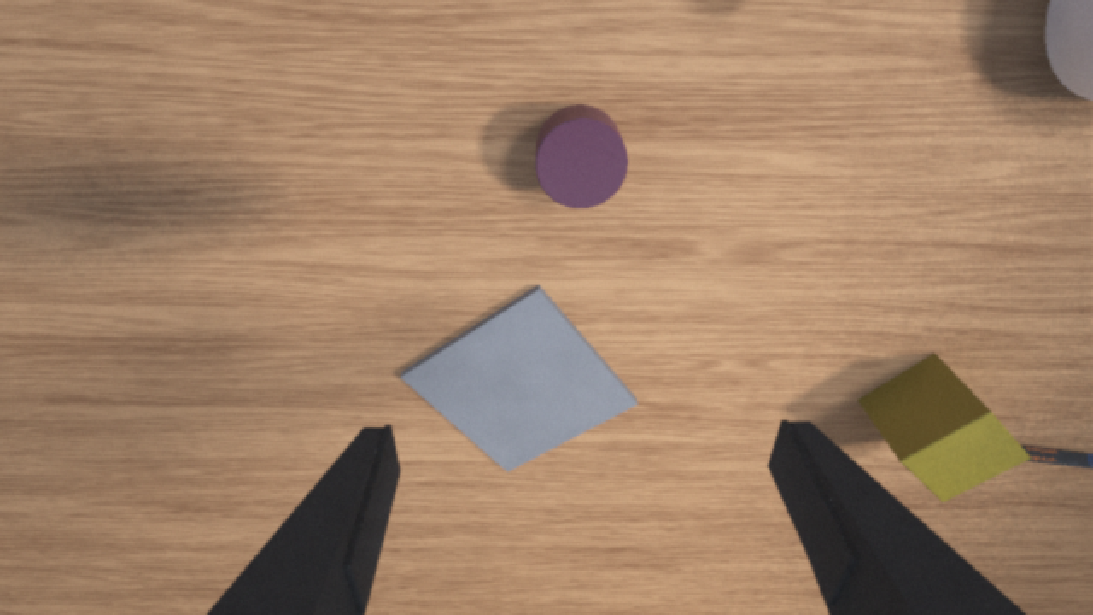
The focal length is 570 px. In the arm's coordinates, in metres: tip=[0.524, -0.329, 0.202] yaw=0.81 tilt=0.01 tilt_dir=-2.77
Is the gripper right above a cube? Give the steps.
Cube: pixel (941, 429)
Going straight down, the gripper lands at: (564, 192)
Gap right in the image ≈ 0.176 m
Gap up in the image ≈ -0.101 m
Image right, in the arm's axes = (cos(yaw), sin(yaw)) = (cos(0.81), sin(0.81)) = (0.689, 0.724)
Image up, in the arm's axes = (-sin(yaw), cos(yaw)) = (-0.724, 0.689)
Move = gap right × image right + gap up × image up = 0.176 × (0.689, 0.724) + (-0.101) × (-0.724, 0.689) = (0.194, 0.058) m
New position = tip + move = (0.524, -0.329) + (0.194, 0.058) = (0.718, -0.271) m
Distance to move = √(0.194² + 0.058²) = 0.202 m
Lined up (within 0.02 m)? 0.202 ≥ 0.02, so no
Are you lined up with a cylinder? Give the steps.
Cylinder: pixel (581, 158)
Going straight down, the gripper lands at: (564, 192)
Gap right in the image ≈ 0.005 m
Gap up in the image ≈ 0.022 m
Image right, in the arm's axes = (cos(yaw), sin(yaw)) = (cos(0.81), sin(0.81)) = (0.689, 0.724)
Image up, in the arm's axes = (-sin(yaw), cos(yaw)) = (-0.724, 0.689)
Move = gap right × image right + gap up × image up = 0.005 × (0.689, 0.724) + 0.022 × (-0.724, 0.689) = (-0.012, 0.019) m
New position = tip + move = (0.524, -0.329) + (-0.012, 0.019) = (0.512, -0.310) m
Distance to move = √((-0.012)² + 0.019²) = 0.022 m
Lined up (within 0.02 m)? 0.022 ≥ 0.02, so no
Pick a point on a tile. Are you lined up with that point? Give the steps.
Tile: pixel (521, 381)
Going straight down, the gripper lands at: (564, 192)
Gap right in the image ≈ -0.020 m
Gap up in the image ≈ -0.101 m
Image right, in the arm's axes = (cos(yaw), sin(yaw)) = (cos(0.81), sin(0.81)) = (0.689, 0.724)
Image up, in the arm's axes = (-sin(yaw), cos(yaw)) = (-0.724, 0.689)
Move = gap right × image right + gap up × image up = -0.020 × (0.689, 0.724) + (-0.101) × (-0.724, 0.689) = (0.059, -0.084) m
New position = tip + move = (0.524, -0.329) + (0.059, -0.084) = (0.583, -0.413) m
Distance to move = √(0.059² + (-0.084)²) = 0.103 m
Lined up (within 0.02 m)? 0.103 ≥ 0.02, so no
